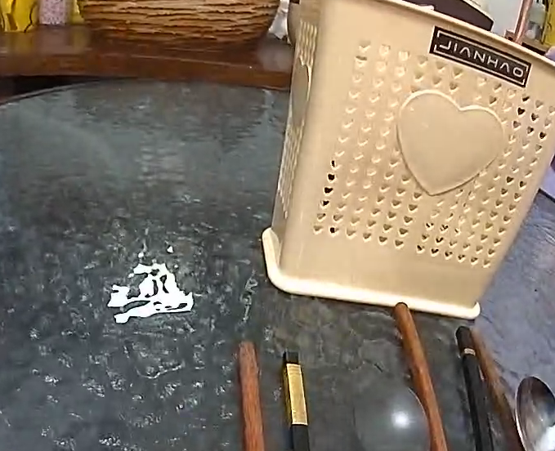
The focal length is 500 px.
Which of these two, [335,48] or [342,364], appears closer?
[335,48]

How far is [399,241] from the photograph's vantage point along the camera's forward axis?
256 mm

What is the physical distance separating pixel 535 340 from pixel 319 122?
0.198 metres

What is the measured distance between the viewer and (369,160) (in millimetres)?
230

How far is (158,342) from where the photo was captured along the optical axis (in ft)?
0.692

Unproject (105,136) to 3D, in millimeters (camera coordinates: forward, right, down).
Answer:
(419, -146, -82)

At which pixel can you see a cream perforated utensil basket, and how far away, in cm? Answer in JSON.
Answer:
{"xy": [416, 150], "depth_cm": 22.8}

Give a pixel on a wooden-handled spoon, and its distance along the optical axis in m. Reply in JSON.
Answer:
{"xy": [543, 428], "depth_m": 0.200}

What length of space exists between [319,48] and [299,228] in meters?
0.089

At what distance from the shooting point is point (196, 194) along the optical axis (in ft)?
1.139

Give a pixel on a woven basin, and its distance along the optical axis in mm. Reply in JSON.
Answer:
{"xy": [175, 5], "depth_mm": 757}

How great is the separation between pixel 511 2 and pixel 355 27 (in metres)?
1.371

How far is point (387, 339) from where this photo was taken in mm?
251

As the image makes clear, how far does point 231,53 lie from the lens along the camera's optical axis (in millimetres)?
866

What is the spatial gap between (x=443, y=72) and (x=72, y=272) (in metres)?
0.206

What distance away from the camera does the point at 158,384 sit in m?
0.190

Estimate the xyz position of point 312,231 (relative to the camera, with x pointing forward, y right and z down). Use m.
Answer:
(0.250, 0.017, 0.003)

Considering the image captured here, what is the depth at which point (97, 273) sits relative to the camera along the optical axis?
0.246m

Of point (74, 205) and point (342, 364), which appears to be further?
point (74, 205)

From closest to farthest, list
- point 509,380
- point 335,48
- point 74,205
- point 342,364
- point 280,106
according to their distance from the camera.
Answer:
point 335,48 → point 342,364 → point 509,380 → point 74,205 → point 280,106
